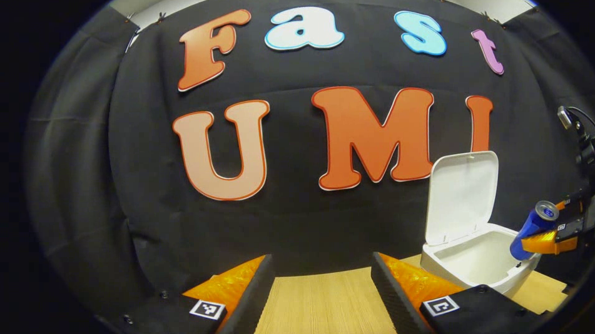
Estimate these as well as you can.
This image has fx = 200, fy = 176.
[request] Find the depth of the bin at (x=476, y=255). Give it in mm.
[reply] 279mm
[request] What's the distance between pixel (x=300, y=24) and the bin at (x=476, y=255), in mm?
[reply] 868mm
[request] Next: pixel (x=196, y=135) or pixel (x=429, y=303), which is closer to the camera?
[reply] Pixel (x=429, y=303)
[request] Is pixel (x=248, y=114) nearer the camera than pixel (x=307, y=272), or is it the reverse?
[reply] Pixel (x=248, y=114)
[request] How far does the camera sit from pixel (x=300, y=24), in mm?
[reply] 464mm
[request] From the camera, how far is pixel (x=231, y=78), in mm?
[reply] 504mm
